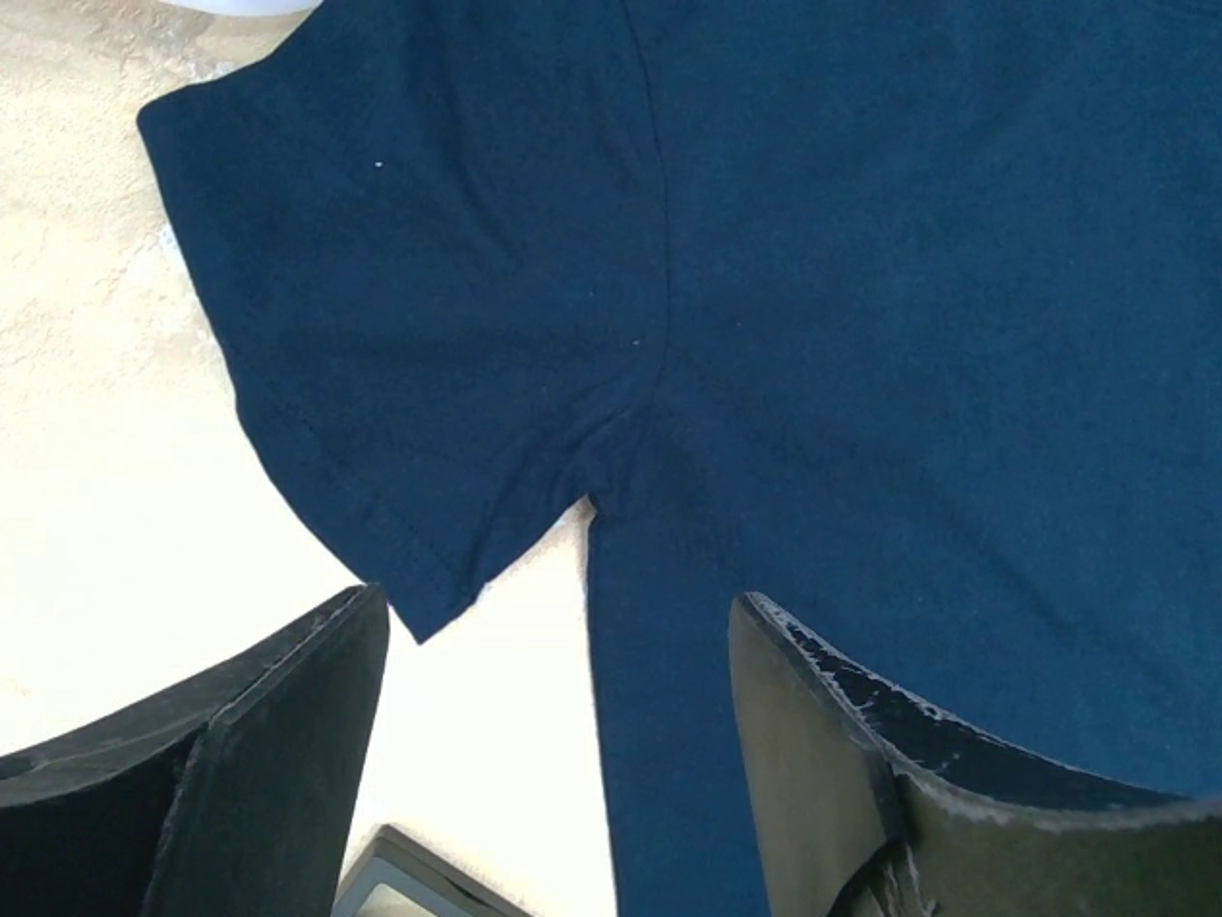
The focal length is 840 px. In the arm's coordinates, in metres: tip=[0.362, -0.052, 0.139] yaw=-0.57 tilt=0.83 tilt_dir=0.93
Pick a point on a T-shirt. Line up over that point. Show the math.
T-shirt: pixel (903, 289)
Going straight down, the gripper lands at: (542, 539)
Error right in the image ≈ 0.120 m
Error up in the image ≈ 0.084 m
Image right, in the arm's axes = (cos(yaw), sin(yaw)) = (cos(-0.57), sin(-0.57)) = (0.842, -0.540)
Image up, in the arm's axes = (-sin(yaw), cos(yaw)) = (0.540, 0.842)
Move = error right · image right + error up · image up = 0.120 · (0.842, -0.540) + 0.084 · (0.540, 0.842) = (0.146, 0.006) m
New position = tip + move = (0.362, -0.052) + (0.146, 0.006) = (0.508, -0.046) m
Length of the move = √(0.146² + 0.006²) = 0.146 m
Already lined up (within 0.02 m)? 0.146 ≥ 0.02, so no
